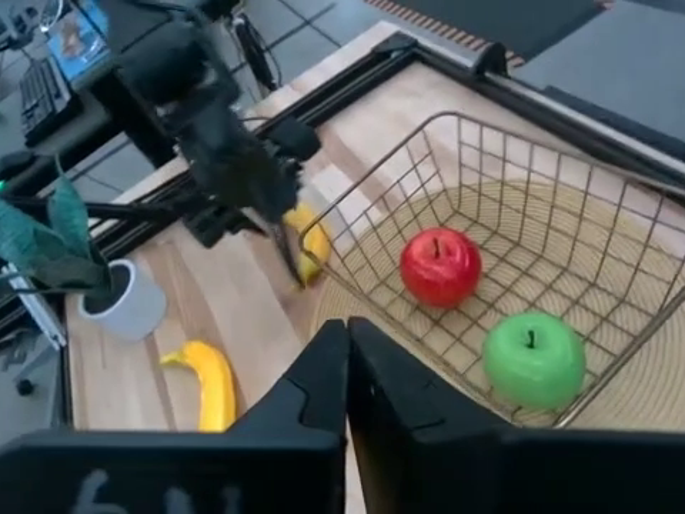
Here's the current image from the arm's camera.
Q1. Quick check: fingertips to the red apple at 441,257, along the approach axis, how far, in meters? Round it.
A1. 0.34 meters from the fingertips.

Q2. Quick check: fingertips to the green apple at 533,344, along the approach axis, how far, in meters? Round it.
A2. 0.23 meters from the fingertips.

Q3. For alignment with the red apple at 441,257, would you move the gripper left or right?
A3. Easy: right.

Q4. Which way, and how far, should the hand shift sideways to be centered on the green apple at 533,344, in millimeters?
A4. It's 180 millimeters to the right.

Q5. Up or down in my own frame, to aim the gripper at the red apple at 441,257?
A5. It's down in the gripper's frame.

